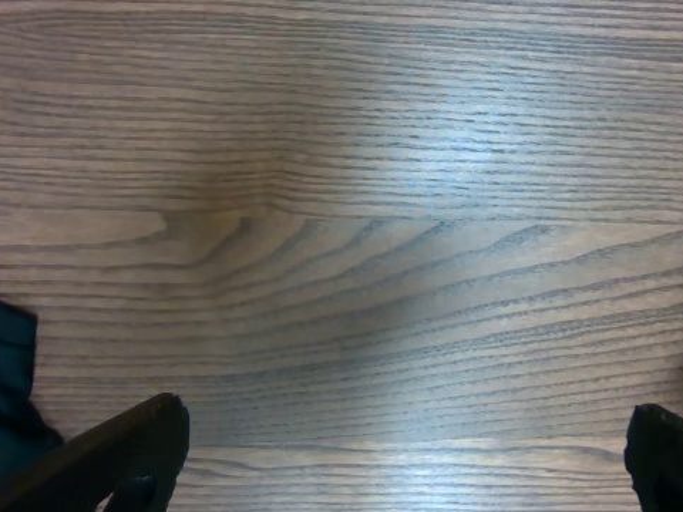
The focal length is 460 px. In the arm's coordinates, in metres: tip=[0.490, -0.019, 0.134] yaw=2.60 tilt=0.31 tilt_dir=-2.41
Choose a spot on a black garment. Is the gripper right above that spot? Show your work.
Black garment: at (2, 433)
Where the gripper would land: (383, 279)
Offset right in the picture: about -0.181 m
Offset up in the picture: about -0.070 m
Picture right, in the arm's axes = (cos(yaw), sin(yaw)) = (cos(2.60), sin(2.60)) = (-0.857, 0.516)
Picture up, in the arm's axes = (-sin(yaw), cos(yaw)) = (-0.516, -0.857)
Move = offset right * picture right + offset up * picture up = -0.181 * (-0.857, 0.516) + (-0.070) * (-0.516, -0.857) = (0.191, -0.033) m
Target = tip + move = (0.490, -0.019) + (0.191, -0.033) = (0.681, -0.052) m
Distance to move = sqrt(0.191^2 + (-0.033)^2) = 0.194 m
Lined up (within 0.02 m)? 0.194 >= 0.02, so no
